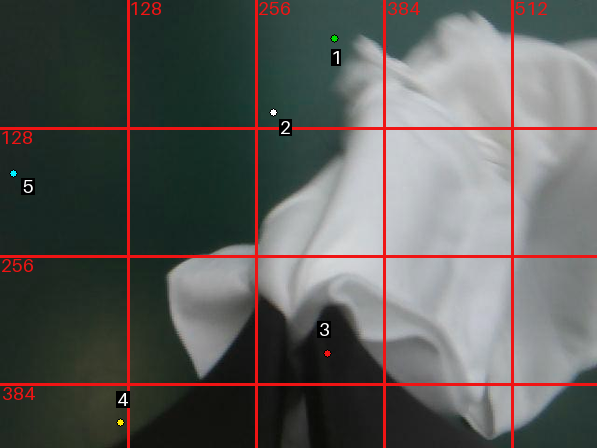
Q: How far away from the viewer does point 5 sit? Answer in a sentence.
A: I'd say 14.1 in.
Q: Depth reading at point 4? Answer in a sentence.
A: It's roughly 12.6 in from the lens.
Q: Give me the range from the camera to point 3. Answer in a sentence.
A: It's 3.4 in away.
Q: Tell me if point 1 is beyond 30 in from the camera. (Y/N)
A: N
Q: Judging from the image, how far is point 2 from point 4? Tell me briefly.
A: Roughly 9.8 in in a straight line.
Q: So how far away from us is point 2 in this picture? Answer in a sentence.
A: Point 2 sits about 14.2 in away.
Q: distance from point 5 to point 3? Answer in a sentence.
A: It's about 13.9 in.
